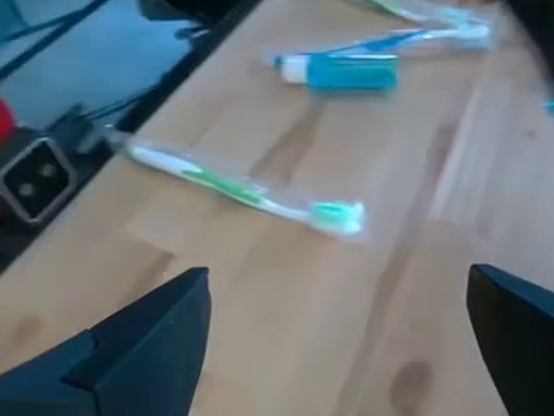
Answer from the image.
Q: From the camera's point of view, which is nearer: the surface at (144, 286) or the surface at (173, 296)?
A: surface at (173, 296)
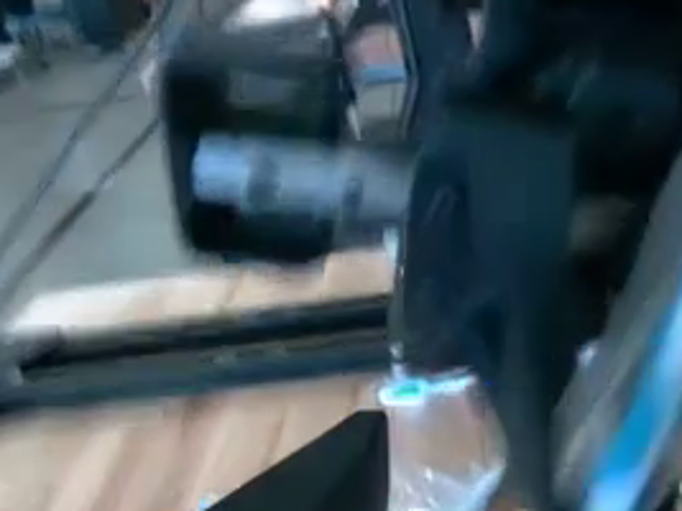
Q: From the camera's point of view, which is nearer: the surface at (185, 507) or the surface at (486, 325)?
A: surface at (486, 325)
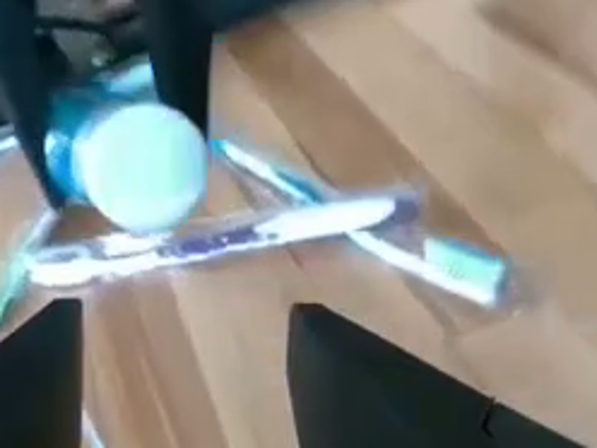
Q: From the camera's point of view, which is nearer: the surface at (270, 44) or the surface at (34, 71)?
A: surface at (34, 71)
